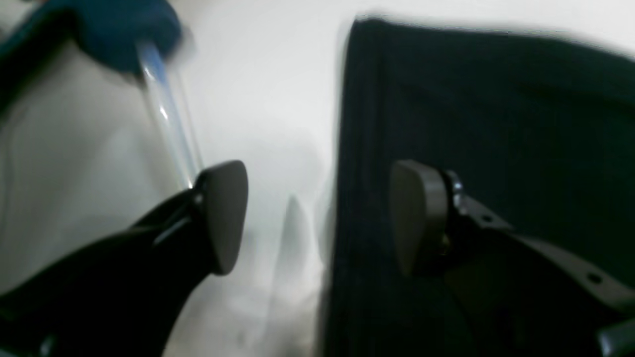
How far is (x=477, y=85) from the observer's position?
155 mm

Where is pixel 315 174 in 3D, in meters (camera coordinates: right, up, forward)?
(-0.005, 0.004, 0.163)

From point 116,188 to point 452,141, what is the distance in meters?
0.221

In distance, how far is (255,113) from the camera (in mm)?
173

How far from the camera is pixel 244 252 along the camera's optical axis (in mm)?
166

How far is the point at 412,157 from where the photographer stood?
156mm

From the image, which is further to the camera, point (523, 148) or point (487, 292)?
point (523, 148)

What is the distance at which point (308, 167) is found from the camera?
16.4cm

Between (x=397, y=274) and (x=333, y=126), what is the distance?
94mm

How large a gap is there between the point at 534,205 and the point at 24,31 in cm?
34.3

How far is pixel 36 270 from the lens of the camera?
0.190 m

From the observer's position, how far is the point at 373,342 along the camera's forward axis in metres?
0.152

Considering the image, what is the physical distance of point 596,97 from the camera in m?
0.146

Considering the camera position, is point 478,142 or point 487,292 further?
point 478,142

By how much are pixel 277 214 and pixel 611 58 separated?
8.20 inches

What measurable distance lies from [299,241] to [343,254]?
0.027 m

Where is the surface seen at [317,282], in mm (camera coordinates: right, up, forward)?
(-3, -59, 158)

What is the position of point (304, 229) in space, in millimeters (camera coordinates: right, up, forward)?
(-11, -29, 161)

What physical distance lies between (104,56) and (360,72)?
0.541 ft

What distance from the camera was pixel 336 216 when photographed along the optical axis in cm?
15.9
